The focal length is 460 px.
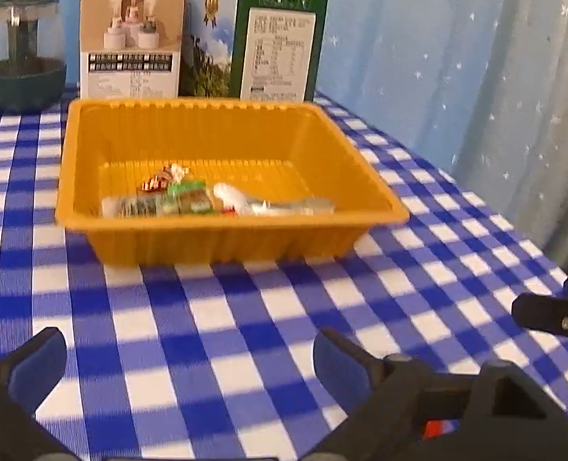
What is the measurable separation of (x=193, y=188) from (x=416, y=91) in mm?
786

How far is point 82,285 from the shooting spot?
311mm

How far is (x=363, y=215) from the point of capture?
0.356 m

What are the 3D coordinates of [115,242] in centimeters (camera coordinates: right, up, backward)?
(-12.0, -0.9, -31.1)

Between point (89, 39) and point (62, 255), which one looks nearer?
point (62, 255)

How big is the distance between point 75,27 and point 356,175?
0.651m

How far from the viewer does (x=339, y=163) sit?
452 mm

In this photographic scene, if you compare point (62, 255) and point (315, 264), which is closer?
point (62, 255)

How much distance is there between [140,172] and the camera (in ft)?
1.481

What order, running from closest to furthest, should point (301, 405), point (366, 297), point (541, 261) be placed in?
1. point (301, 405)
2. point (366, 297)
3. point (541, 261)

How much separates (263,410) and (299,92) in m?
0.434

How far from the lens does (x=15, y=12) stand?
47.3 centimetres

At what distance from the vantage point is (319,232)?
1.202ft

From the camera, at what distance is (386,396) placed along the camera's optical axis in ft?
0.275

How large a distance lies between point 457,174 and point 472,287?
0.830 m

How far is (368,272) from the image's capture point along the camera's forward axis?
0.401m

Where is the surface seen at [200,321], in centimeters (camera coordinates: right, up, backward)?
(-5.7, -6.4, -31.1)
